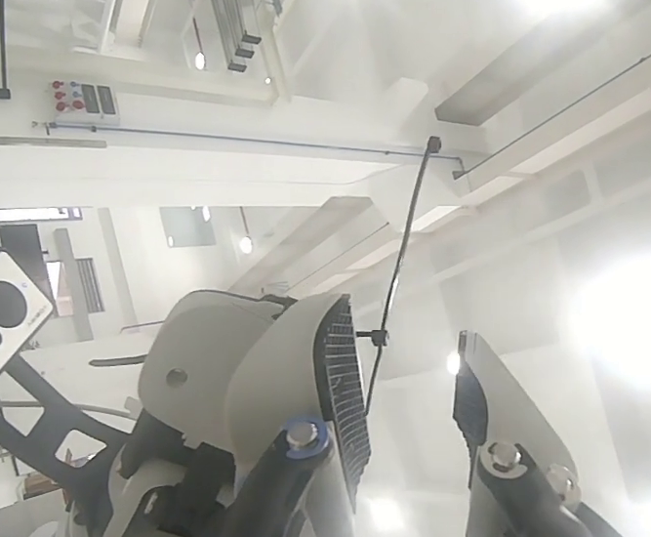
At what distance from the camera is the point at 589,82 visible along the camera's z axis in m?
4.409

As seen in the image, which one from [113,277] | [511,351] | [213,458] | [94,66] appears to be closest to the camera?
[213,458]

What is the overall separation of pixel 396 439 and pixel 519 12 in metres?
5.793

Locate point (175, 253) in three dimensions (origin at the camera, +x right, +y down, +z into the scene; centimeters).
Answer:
(-247.5, -22.0, 846.1)

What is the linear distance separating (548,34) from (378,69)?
179.1cm

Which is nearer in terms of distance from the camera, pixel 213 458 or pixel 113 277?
pixel 213 458

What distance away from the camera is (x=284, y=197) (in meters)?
5.347

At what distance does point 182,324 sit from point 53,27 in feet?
22.221

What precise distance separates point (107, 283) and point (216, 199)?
146.98 inches

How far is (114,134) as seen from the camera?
168.27 inches

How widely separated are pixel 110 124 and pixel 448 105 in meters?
3.386

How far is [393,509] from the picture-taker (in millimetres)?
6995

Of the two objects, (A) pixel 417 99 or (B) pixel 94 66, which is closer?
(B) pixel 94 66

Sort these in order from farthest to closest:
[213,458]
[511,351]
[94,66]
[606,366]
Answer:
[511,351], [606,366], [94,66], [213,458]

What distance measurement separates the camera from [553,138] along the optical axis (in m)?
4.564

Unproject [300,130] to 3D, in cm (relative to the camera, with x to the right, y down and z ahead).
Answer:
(-22.9, -133.7, 494.5)

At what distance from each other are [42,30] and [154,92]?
2.237m

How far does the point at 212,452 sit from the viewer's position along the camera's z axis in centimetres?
15.3

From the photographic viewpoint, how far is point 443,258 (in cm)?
665.7

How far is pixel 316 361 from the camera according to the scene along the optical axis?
0.108 m

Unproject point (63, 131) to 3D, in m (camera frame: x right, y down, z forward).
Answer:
(-1.996, -1.035, 4.121)

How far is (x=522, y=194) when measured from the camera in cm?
569.8

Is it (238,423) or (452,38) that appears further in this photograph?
(452,38)
